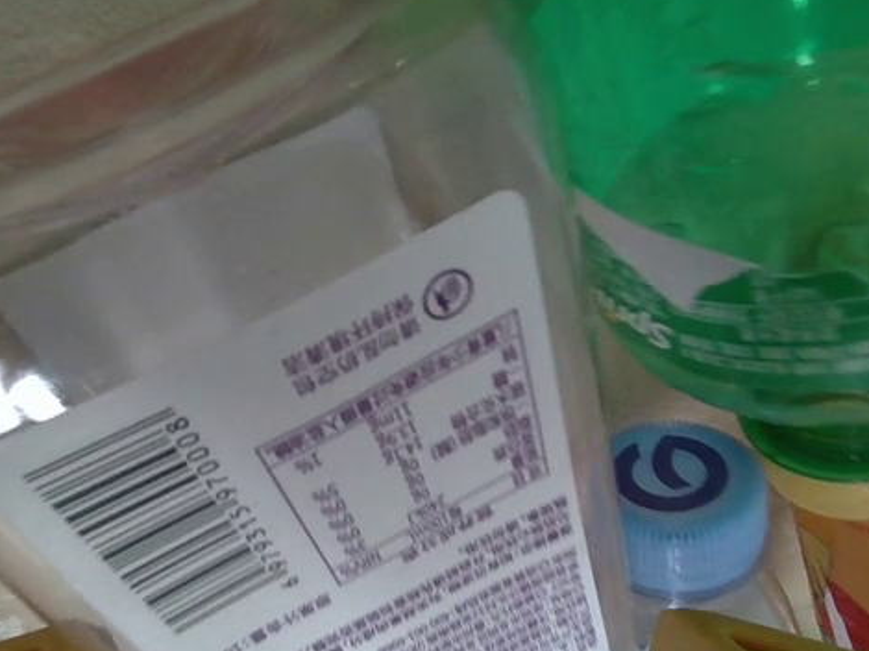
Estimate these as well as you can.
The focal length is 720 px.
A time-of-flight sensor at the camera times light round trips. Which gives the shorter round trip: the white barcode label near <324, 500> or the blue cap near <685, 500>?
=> the white barcode label
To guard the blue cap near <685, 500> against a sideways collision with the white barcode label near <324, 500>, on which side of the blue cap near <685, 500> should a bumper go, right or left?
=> left
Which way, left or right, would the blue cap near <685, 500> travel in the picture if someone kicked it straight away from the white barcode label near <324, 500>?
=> right
